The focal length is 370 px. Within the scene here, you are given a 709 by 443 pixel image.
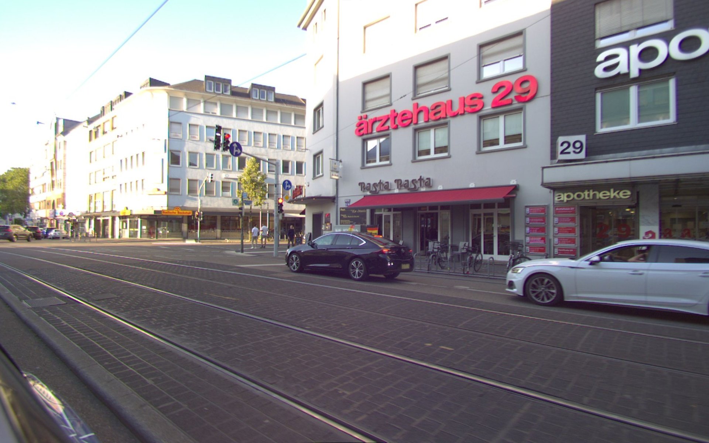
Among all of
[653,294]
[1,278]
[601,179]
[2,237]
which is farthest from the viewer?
[2,237]

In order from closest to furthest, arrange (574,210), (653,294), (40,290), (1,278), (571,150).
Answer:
(653,294)
(40,290)
(1,278)
(571,150)
(574,210)

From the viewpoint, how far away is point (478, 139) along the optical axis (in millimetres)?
16186

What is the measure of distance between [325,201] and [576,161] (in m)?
13.6

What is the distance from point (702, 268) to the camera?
19.5ft

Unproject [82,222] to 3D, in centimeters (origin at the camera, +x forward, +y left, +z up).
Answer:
(5598, 4051, -35)

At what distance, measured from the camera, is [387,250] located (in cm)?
1042

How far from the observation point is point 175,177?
4105 cm

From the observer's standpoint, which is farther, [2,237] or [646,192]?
[2,237]

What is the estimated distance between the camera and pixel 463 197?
15.2m

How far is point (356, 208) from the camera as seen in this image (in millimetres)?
18508

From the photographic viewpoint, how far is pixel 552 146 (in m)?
14.2

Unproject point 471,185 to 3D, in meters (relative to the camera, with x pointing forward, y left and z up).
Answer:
(16.34, -5.43, 1.49)

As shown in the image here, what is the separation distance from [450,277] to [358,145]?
35.2 ft

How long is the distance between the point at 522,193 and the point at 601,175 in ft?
10.9

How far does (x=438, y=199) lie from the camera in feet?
52.3

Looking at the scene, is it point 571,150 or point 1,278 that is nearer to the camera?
point 1,278

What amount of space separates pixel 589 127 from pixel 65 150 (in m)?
78.3

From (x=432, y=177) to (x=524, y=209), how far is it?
4.45 metres

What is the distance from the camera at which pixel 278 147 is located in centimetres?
4607

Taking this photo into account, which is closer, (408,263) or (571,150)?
(408,263)

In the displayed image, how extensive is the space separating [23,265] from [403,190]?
635 inches

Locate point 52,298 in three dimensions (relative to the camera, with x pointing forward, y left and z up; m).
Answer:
(7.11, 5.72, -1.48)
